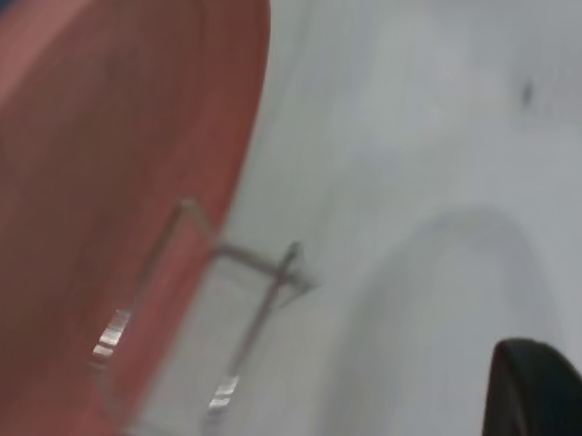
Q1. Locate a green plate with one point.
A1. Not found

Q2. Point to the plate rack, then give the depth in inches.
A2. x=226, y=390, 14.1 inches

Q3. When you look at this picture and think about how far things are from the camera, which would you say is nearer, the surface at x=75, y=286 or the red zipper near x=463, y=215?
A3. No red zipper in this image

